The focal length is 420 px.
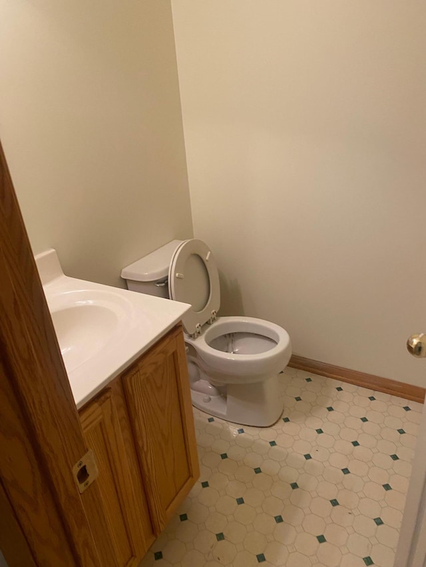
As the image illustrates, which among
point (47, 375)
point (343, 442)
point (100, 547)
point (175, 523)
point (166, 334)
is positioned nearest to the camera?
point (47, 375)

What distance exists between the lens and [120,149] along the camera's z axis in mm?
1674

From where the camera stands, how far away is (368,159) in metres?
1.69

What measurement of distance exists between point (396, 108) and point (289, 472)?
1486 mm

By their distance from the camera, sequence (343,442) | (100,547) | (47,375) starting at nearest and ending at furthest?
1. (47,375)
2. (100,547)
3. (343,442)

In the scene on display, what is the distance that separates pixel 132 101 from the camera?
169cm

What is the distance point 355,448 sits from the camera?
1.78m

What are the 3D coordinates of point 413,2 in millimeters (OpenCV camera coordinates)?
(683, -959, 1420)

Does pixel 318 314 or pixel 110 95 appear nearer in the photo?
pixel 110 95

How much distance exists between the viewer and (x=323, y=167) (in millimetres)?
1793

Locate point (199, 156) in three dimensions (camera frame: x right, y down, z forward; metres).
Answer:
(-0.07, -0.63, 2.07)

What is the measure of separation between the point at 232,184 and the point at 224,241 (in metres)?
0.31

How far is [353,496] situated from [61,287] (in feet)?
4.36

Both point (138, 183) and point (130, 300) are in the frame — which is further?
point (138, 183)

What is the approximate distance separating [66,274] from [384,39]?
1444mm

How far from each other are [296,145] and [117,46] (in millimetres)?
821

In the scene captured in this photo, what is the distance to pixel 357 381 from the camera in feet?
6.95

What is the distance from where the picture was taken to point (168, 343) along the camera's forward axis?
3.99 feet

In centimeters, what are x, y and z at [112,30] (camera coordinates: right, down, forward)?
(-37, -94, 153)

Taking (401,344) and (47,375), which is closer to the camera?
(47,375)

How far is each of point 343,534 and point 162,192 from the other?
157 cm

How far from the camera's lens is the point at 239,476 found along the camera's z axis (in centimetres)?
169

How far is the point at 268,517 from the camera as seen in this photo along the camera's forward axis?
153 cm
